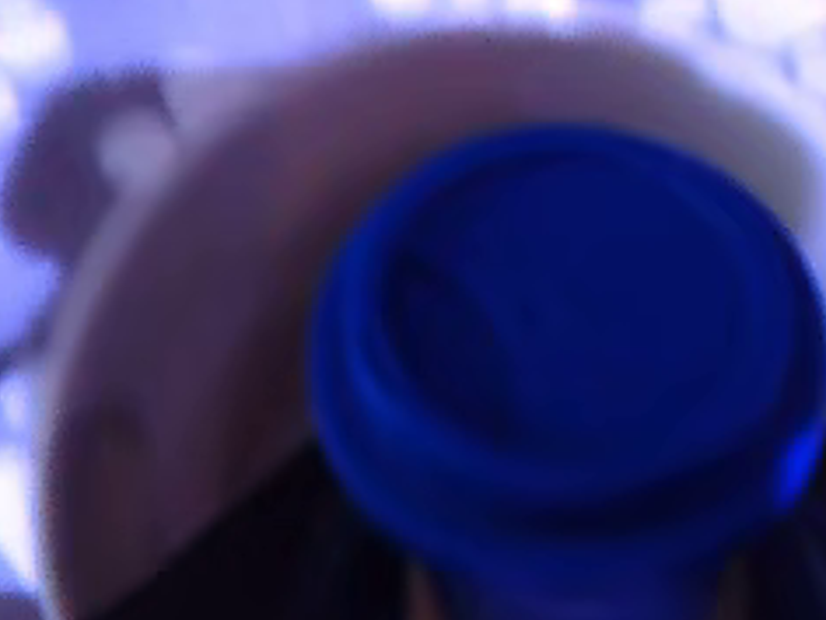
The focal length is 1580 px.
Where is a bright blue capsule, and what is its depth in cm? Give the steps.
Position in the image: (572, 366)
Opposite edges: (386, 194), (740, 548)
Apparent size = sqrt((740 - 386)^2 + (548 - 194)^2) = 501 px
Physical size ≈ 3.0 cm
Depth = focal length * physical size / apparent size = 1580 * 3.0 / 501 = 9.5 cm
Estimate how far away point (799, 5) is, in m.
0.24
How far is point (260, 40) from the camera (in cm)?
23.2
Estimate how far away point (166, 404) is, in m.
0.15
